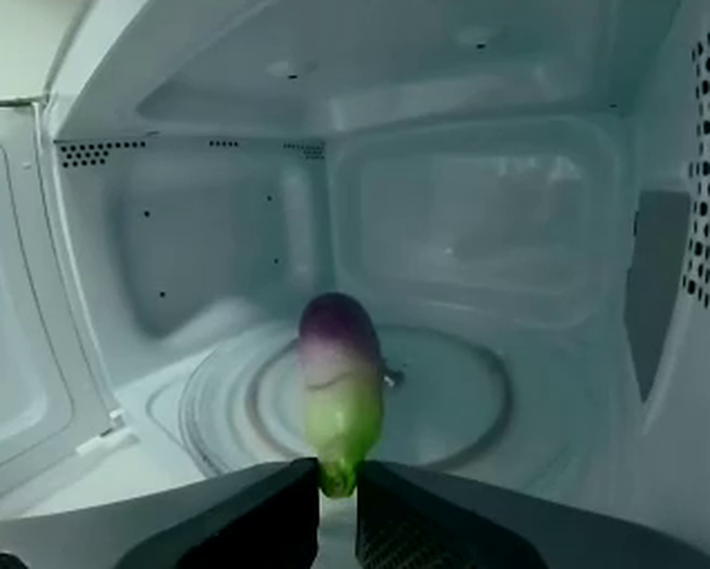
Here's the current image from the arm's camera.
<question>The surface at 21,273 is less than 90 mm from camera, true? Reply YES or NO.</question>
<answer>NO</answer>
<question>Is the surface at 389,389 at less than 290 mm from the camera? Reply YES or NO.</question>
<answer>YES</answer>
<question>Depth estimate for the surface at 126,242, please. Roughly is fine.</question>
<answer>212 mm</answer>
<question>Work out how far the surface at 202,121 is from the camera's viewpoint. Roughly is fine.</question>
<answer>210 mm</answer>
